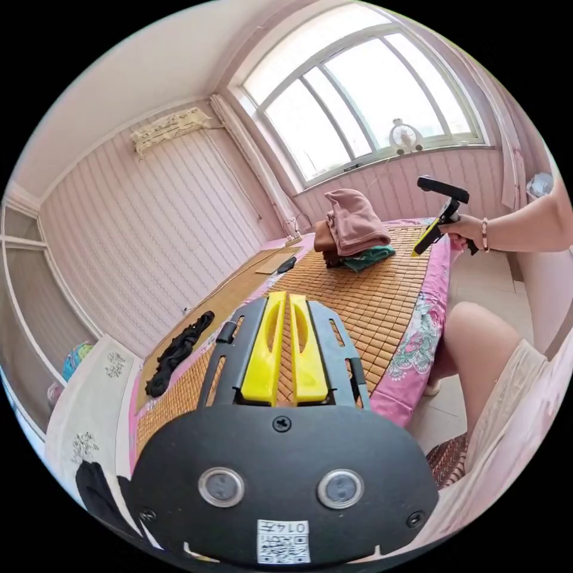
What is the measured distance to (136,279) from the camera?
4.268 feet

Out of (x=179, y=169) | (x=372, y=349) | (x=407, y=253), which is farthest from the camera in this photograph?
(x=179, y=169)

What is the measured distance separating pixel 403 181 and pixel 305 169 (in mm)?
1134

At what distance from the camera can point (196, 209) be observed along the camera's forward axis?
153.9 cm

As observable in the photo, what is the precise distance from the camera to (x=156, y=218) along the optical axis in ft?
4.344

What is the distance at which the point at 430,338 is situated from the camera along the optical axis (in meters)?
0.338

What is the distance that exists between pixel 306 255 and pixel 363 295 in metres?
0.634

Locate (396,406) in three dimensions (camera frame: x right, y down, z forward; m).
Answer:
(0.230, 0.240, 0.263)

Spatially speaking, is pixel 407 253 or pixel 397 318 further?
pixel 407 253

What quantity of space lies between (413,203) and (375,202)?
1.140 feet

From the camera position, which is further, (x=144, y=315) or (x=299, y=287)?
(x=144, y=315)

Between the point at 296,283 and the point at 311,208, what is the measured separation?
1340 mm

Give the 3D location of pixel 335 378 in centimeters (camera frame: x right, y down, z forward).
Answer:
(2.1, 3.8, 6.7)

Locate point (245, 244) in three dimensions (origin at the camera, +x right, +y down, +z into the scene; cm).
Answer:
(-51.2, -57.2, 191.8)

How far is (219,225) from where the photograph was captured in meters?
1.716

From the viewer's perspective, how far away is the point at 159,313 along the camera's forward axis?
1468 mm

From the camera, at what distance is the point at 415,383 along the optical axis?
0.909 feet

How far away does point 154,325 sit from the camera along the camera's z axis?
4.738ft

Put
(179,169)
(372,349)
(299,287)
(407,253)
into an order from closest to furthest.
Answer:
(372,349), (407,253), (299,287), (179,169)

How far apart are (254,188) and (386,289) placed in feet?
6.554

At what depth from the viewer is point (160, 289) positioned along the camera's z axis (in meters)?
1.460

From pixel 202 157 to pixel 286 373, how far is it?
7.470 feet

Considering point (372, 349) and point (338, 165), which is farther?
point (338, 165)
